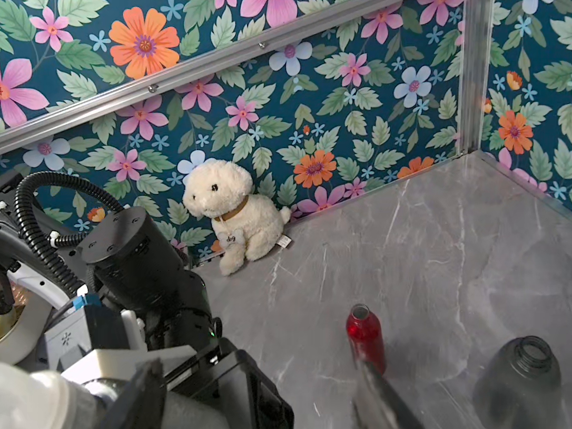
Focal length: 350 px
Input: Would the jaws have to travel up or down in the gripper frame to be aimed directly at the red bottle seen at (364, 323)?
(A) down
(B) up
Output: A
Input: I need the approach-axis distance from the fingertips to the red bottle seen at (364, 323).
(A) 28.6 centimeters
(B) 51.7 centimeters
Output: A
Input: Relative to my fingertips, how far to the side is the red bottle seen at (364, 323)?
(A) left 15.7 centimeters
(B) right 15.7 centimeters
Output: B
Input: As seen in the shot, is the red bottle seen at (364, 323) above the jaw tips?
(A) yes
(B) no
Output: A
